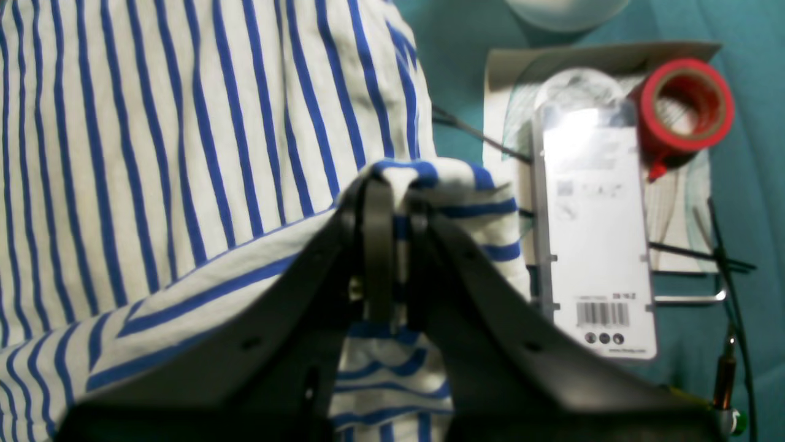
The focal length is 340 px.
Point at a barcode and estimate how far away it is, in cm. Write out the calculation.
Pixel: (598, 314)
Opposite edges: (578, 314), (628, 314)
Apparent size = 628 - 578 = 50 px
Actual size ≈ 2.3 cm
Distance from the camera = focal length × actual size / apparent size = 340 × 2.3 / 50 = 15.6 cm
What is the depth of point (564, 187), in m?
0.165
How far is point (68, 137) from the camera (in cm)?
20.0
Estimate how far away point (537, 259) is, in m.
0.175
